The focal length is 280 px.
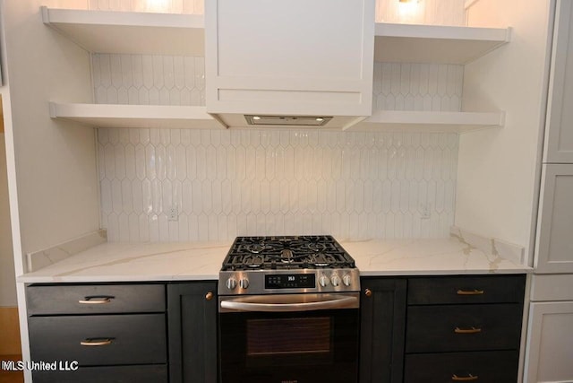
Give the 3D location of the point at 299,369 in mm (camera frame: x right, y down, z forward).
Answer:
(63, 857, 1356)

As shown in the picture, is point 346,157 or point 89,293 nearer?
point 89,293

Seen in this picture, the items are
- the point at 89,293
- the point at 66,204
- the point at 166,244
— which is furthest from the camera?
the point at 166,244

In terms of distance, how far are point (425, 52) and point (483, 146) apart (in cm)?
68

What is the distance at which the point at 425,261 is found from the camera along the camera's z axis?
1.51m

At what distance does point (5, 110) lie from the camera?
1208mm

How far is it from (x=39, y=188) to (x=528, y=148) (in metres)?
2.42

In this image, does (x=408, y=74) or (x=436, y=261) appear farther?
(x=408, y=74)

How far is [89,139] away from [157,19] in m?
0.86

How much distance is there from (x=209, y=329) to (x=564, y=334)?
6.03 ft

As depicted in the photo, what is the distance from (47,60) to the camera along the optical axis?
1412 millimetres

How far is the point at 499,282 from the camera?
1.42 meters

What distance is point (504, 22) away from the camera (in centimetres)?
157

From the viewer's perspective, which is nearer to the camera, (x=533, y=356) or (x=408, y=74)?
(x=533, y=356)

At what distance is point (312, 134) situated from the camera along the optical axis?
1908 mm

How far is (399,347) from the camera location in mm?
1409

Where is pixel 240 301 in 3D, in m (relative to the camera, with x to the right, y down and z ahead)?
(-0.21, 0.51, 1.29)

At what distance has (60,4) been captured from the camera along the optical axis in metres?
1.52

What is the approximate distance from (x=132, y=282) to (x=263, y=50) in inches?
48.5

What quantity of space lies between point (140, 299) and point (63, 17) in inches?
56.3

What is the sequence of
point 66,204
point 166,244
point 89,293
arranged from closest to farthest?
point 89,293 → point 66,204 → point 166,244

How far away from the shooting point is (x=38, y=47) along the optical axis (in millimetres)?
1356

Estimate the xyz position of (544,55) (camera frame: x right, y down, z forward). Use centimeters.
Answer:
(122, -64, 133)
